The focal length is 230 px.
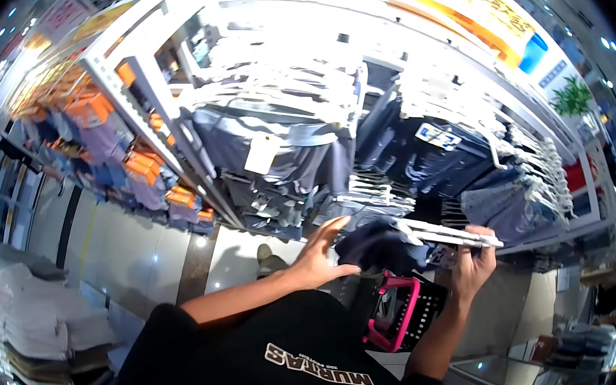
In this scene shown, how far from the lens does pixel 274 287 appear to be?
0.38m

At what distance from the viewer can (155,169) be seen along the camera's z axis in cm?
55.6

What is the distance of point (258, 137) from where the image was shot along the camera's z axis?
15.91 inches

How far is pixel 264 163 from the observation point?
1.456 feet

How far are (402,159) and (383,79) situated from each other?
0.684 feet

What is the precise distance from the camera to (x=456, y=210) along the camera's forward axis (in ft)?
2.59

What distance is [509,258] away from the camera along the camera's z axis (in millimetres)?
1810

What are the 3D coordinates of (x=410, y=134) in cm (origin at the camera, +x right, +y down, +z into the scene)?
(22.5, -13.1, 46.2)

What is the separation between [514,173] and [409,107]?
357 mm

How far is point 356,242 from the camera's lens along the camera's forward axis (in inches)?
15.25

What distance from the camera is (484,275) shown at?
0.27 metres

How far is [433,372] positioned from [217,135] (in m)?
0.64

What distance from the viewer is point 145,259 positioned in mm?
1513

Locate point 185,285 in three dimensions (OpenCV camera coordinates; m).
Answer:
(-0.925, 0.678, 1.457)

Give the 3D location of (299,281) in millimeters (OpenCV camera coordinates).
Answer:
(-15, 156, 388)

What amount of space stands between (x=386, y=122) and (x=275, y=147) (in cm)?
24.7
